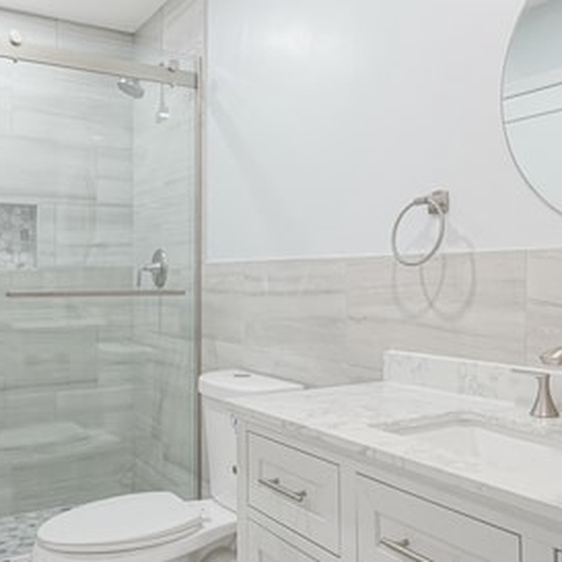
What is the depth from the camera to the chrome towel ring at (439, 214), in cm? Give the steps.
Edge pixels: (420, 196), (420, 266)
Real span across the view ≈ 17.7 cm
Apparent span = 266 − 196 = 70 px
Focal length ≈ 670 px
Distance from the camera = focal length × real span ÷ apparent span = 670 × 17.7 ÷ 70 = 169.4 cm
